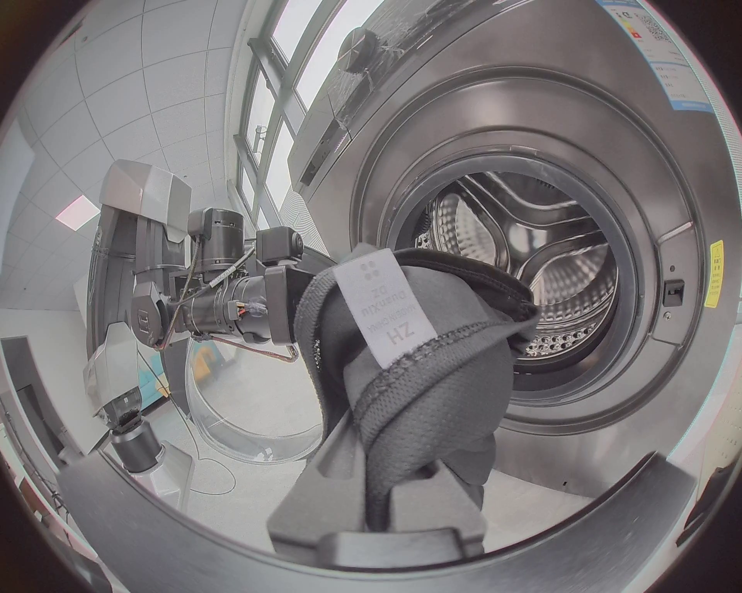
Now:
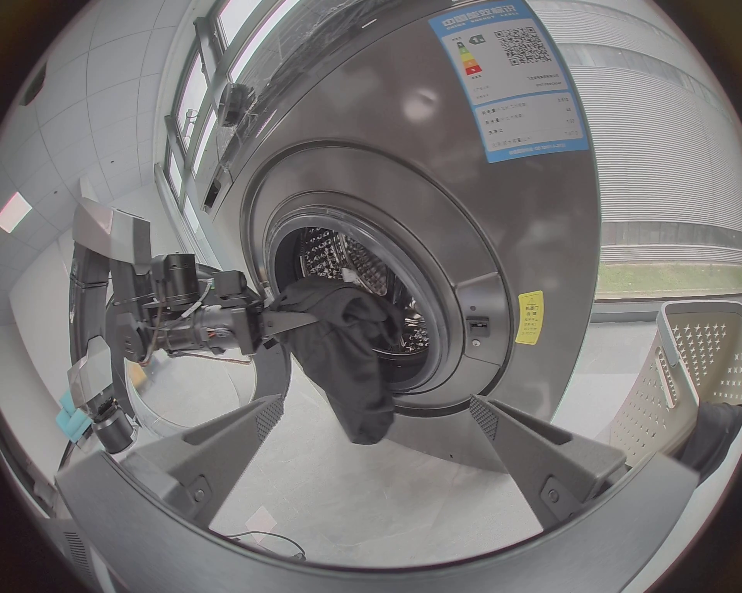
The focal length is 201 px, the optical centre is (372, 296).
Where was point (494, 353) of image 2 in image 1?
[679, 327]
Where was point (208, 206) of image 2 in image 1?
[304, 184]
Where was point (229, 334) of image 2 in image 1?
moved
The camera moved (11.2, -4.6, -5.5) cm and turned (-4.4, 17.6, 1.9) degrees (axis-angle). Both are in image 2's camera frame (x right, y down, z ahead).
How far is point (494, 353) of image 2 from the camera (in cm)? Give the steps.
In image 1: (679, 327)
Lens distortion: too large to triangulate
Depth ≈ 18.0 cm
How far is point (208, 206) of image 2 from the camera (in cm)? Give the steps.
In image 1: (304, 184)
Lens distortion: too large to triangulate
Depth ≈ 33.1 cm
